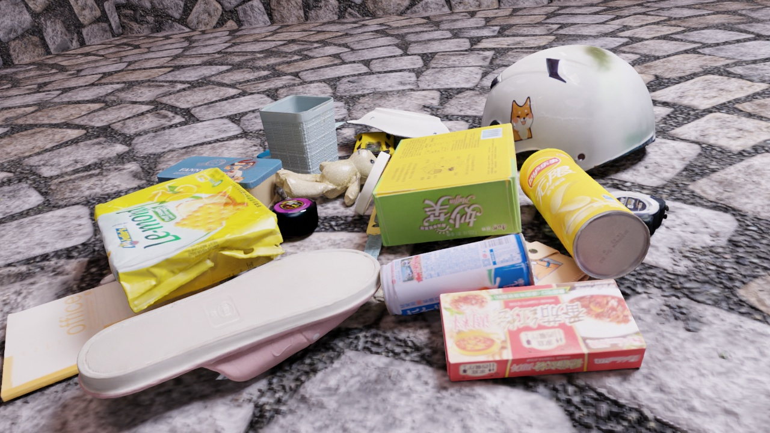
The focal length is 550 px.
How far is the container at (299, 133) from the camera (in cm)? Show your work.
Edges: (265, 133), (336, 133)
Actual size parallel to the image plane ≈ 11.2 cm
Size in the image = 336 − 265 = 71 px
Distance from the camera = focal length × actual size / size in the image = 550 × 11.2 / 71 = 86.8 cm
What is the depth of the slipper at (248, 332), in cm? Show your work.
Edges: (83, 390), (380, 271)
Actual size parallel to the image plane ≈ 28.5 cm
Size in the image = √((380 − 83)² + (390 − 271)²) = 320 px
Distance from the camera = focal length × actual size / size in the image = 550 × 28.5 / 320 = 49.0 cm
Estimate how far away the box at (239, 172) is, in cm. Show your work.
Edges: (159, 173), (277, 200)
Actual size parallel to the image plane ≈ 17.3 cm
Size in the image = √((277 − 159)² + (200 − 173)²) = 121 px
Distance from the camera = focal length × actual size / size in the image = 550 × 17.3 / 121 = 78.6 cm
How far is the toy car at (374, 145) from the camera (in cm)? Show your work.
Edges: (355, 141), (395, 146)
Actual size parallel to the image plane ≈ 6.6 cm
Size in the image = √((395 − 355)² + (146 − 141)²) = 40 px
Distance from the camera = focal length × actual size / size in the image = 550 × 6.6 / 40 = 90.8 cm
